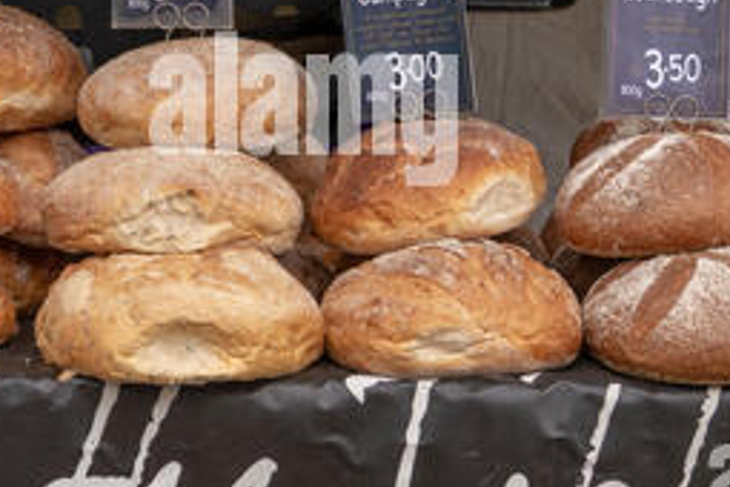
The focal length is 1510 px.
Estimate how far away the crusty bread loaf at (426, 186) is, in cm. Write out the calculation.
Edge pixels: (307, 207), (545, 169)
True span ≈ 32.7 cm
Span in the image = √((545 - 307)² + (207 - 169)²) = 241 px
Distance from the camera = focal length · true span / span in the image = 1510 · 32.7 / 241 = 204.9 cm
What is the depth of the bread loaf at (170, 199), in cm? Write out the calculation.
Edge pixels: (40, 199), (301, 199)
True span ≈ 34.0 cm
Span in the image = 301 - 40 = 261 px
Distance from the camera = focal length · true span / span in the image = 1510 · 34.0 / 261 = 196.7 cm
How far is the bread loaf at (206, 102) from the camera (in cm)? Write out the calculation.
Edge pixels: (81, 87), (308, 98)
True span ≈ 33.0 cm
Span in the image = √((308 - 81)² + (98 - 87)²) = 227 px
Distance from the camera = focal length · true span / span in the image = 1510 · 33.0 / 227 = 219.5 cm
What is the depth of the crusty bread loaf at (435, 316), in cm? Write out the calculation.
Edge pixels: (320, 308), (580, 308)
True span ≈ 33.3 cm
Span in the image = 580 - 320 = 260 px
Distance from the camera = focal length · true span / span in the image = 1510 · 33.3 / 260 = 193.4 cm
